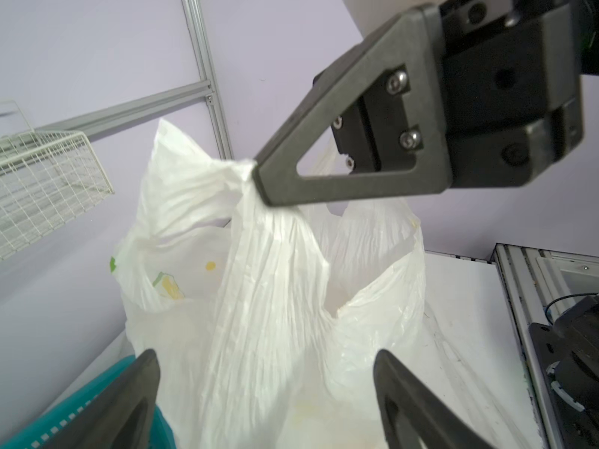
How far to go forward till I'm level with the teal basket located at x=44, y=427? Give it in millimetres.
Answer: approximately 123 millimetres
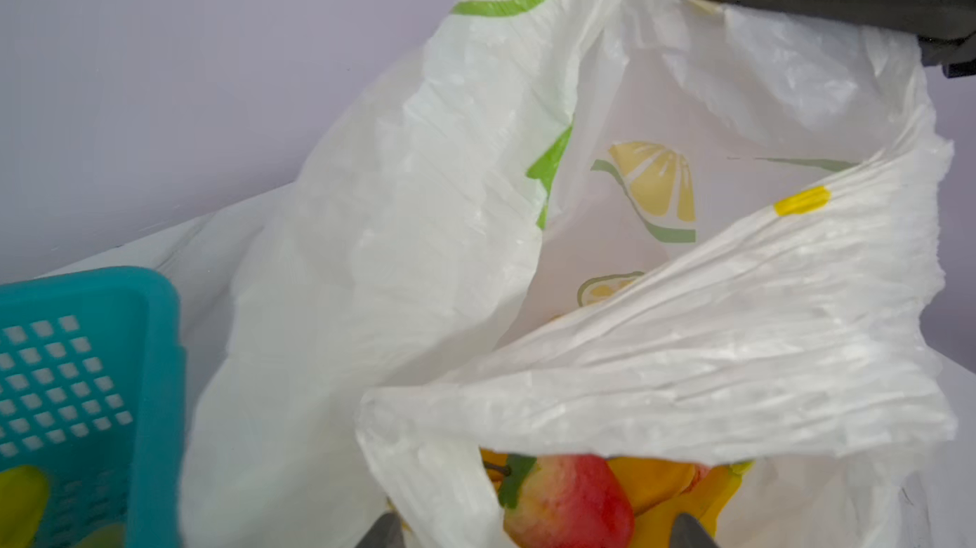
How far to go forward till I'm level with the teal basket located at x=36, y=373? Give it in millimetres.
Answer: approximately 148 millimetres
